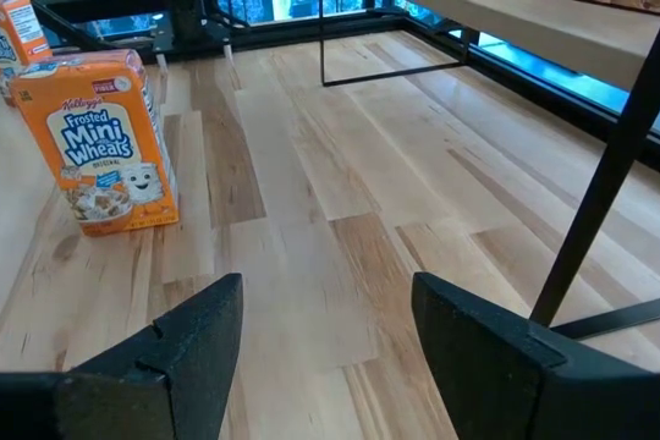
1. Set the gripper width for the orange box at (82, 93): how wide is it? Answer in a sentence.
The true width of the orange box at (82, 93) is 78 mm.
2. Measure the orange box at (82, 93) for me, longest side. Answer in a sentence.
In the real world, the longest dimension of the orange box at (82, 93) is about 126 mm.
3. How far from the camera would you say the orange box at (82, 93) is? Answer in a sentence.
As far as I can tell, the orange box at (82, 93) is 243 mm from the camera.
